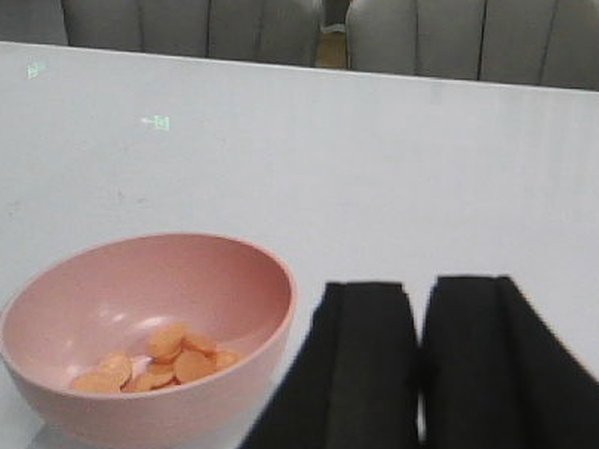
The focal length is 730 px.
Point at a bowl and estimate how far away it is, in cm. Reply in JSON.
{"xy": [95, 306], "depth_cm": 39.8}
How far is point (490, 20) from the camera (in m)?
1.325
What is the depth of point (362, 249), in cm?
52.2
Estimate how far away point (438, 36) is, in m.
1.324
